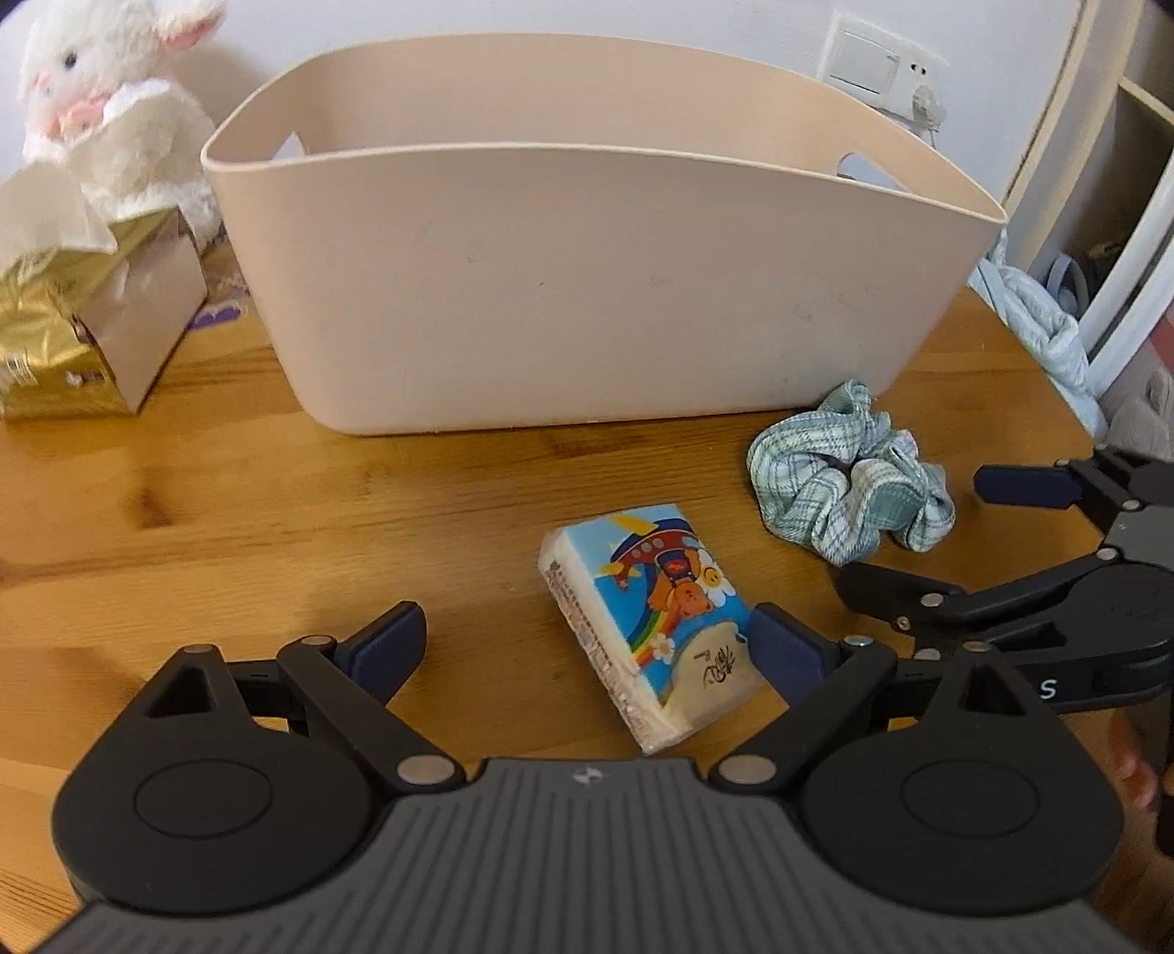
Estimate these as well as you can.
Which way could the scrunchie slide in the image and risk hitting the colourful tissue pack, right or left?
left
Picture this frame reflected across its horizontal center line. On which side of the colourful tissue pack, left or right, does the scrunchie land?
right
